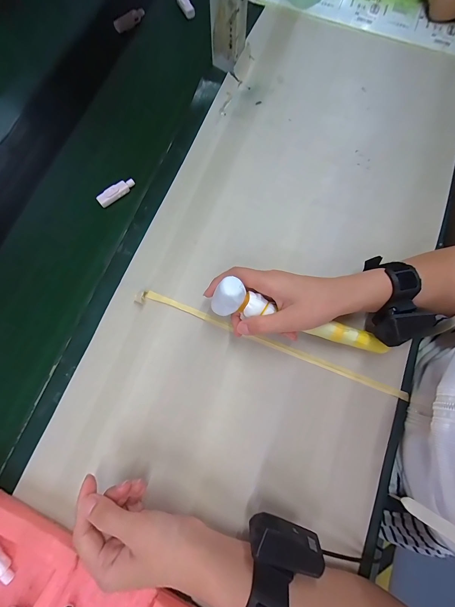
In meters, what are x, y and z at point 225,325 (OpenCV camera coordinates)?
(-0.003, 0.028, 0.354)

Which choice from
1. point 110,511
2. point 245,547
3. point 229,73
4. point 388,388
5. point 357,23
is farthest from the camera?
point 357,23

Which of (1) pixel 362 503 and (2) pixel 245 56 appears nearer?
(1) pixel 362 503

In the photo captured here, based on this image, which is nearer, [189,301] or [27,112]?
[189,301]

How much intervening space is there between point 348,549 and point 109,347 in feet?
1.121

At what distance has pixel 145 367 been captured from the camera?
33.5cm

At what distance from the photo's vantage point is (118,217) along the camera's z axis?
1.299ft

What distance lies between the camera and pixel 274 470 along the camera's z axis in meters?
0.312

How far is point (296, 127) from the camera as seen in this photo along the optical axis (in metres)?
0.431

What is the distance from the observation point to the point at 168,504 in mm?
301

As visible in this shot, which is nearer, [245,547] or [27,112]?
[245,547]

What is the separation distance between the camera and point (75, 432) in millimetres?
317

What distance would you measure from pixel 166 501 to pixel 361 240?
40.5 cm

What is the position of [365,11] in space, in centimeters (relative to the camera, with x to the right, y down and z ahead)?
(24.3, -51.3, 49.2)

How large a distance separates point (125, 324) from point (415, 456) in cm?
36.8

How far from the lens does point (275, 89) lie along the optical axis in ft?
1.477

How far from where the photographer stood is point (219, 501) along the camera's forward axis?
0.993 feet

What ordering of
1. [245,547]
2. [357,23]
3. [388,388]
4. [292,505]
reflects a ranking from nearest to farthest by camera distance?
[245,547]
[292,505]
[388,388]
[357,23]

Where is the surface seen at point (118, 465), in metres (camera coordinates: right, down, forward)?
(-0.121, 0.179, 0.309)

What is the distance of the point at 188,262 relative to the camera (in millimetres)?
376

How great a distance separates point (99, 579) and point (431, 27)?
89.3cm

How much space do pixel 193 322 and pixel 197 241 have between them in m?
0.115

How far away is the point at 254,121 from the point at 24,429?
523mm
